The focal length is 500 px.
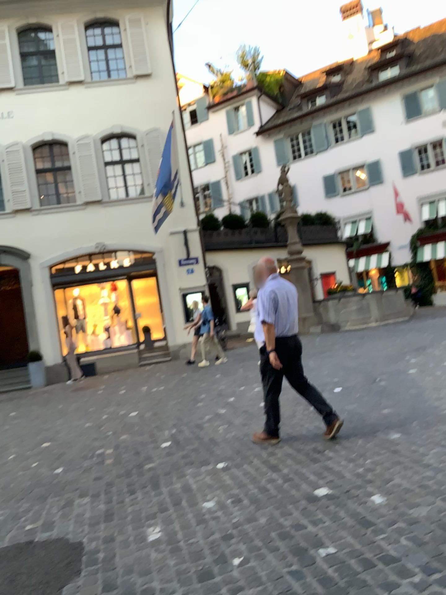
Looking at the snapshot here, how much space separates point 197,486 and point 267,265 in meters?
1.93

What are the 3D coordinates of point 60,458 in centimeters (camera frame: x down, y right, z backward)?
(163, -157, -485)

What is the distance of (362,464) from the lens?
3502mm

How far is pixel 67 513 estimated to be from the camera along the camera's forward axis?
351 cm

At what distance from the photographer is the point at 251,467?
3.78m

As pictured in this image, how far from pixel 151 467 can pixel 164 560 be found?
4.90ft

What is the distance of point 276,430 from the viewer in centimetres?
444

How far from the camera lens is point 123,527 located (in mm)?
3150

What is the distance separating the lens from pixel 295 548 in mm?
2594

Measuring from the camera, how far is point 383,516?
2.77m

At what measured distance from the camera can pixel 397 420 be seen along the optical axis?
4.25 m

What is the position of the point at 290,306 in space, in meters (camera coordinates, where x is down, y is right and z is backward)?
(0.14, 0.60, -4.35)

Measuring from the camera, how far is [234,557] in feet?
8.53

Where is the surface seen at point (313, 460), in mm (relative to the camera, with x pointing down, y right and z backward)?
(1267, 687, -3727)

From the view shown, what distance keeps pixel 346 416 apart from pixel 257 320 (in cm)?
122
